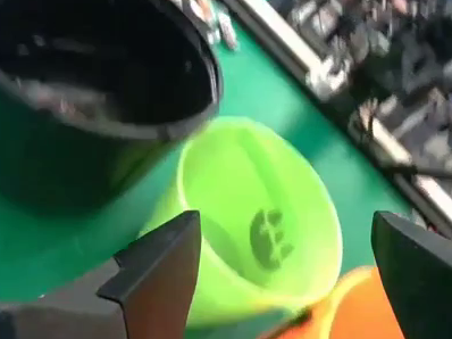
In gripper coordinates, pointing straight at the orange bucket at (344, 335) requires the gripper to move down.
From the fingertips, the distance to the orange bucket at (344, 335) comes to 25 centimetres.
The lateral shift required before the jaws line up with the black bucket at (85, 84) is 17 centimetres to the left.
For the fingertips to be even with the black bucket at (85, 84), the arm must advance 25 centimetres.
